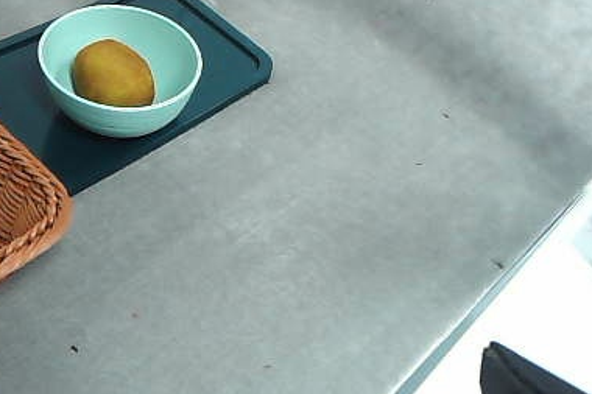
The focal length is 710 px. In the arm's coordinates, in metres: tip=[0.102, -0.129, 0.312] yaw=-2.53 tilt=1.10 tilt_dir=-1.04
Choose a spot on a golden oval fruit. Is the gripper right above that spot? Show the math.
Golden oval fruit: pixel (111, 70)
Going straight down, the gripper lands: below the image
Error right in the image ≈ -0.062 m
Error up in the image ≈ 0.364 m
Image right, in the arm's axes = (cos(yaw), sin(yaw)) = (cos(-2.53), sin(-2.53)) = (-0.819, -0.574)
Image up, in the arm's axes = (-sin(yaw), cos(yaw)) = (0.574, -0.819)
Move = error right × image right + error up × image up = -0.062 × (-0.819, -0.574) + 0.364 × (0.574, -0.819) = (0.260, -0.263) m
New position = tip + move = (0.102, -0.129) + (0.260, -0.263) = (0.362, -0.392) m
Length of the move = √(0.260² + (-0.263)²) = 0.370 m
Lined up (within 0.02 m)? 0.370 ≥ 0.02, so no
